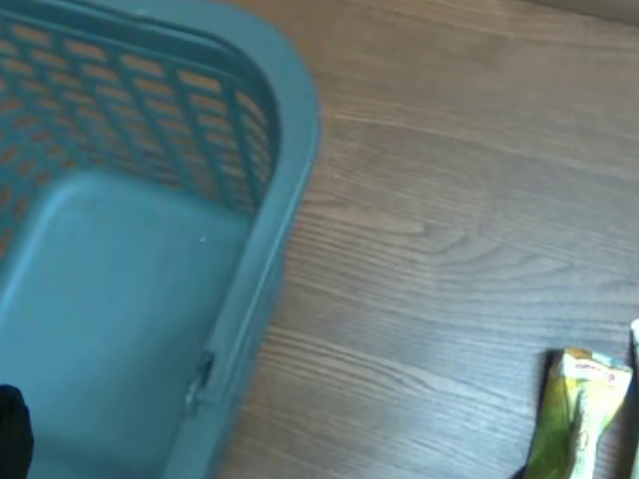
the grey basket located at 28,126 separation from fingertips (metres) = 0.444
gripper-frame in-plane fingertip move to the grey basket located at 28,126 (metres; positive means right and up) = (-0.236, -0.076)
